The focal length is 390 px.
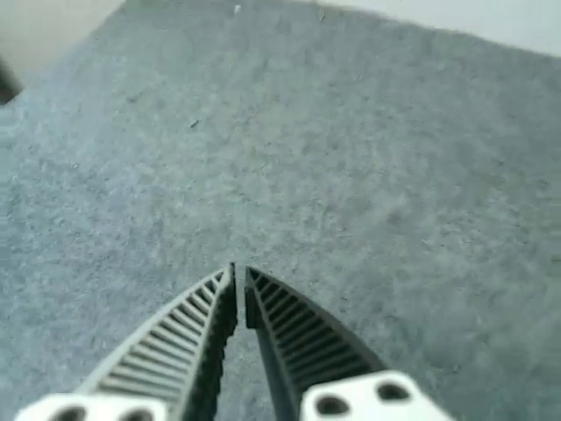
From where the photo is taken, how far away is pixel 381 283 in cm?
25.2

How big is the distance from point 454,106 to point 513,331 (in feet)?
0.57

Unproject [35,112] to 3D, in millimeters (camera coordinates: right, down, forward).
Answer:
(-211, -87, 343)

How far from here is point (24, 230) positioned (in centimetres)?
29.3

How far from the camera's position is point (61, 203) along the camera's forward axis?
301 mm

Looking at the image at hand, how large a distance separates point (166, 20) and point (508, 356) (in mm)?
392

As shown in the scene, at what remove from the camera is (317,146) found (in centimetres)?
30.2

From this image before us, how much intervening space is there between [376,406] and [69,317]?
0.812 feet

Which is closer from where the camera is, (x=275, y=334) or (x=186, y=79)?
(x=275, y=334)

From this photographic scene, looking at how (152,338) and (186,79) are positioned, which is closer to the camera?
(152,338)

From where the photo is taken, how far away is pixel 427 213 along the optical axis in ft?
0.89

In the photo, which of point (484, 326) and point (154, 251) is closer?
point (484, 326)

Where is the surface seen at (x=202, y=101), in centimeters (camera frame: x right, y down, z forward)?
(-6.5, -9.4, 33.2)

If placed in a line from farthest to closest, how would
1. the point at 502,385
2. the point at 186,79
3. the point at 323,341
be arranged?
1. the point at 186,79
2. the point at 502,385
3. the point at 323,341

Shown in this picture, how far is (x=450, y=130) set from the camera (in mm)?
303

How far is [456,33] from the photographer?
0.35 metres

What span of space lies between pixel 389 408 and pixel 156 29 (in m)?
0.40

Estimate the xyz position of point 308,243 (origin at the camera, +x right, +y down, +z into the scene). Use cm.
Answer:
(2.0, 2.0, 26.7)

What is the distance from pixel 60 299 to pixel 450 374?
0.25 metres

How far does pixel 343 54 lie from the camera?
0.35 metres

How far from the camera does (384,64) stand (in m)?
0.34

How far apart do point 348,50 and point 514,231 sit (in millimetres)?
203

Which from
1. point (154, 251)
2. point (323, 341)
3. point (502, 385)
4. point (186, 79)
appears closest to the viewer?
point (323, 341)
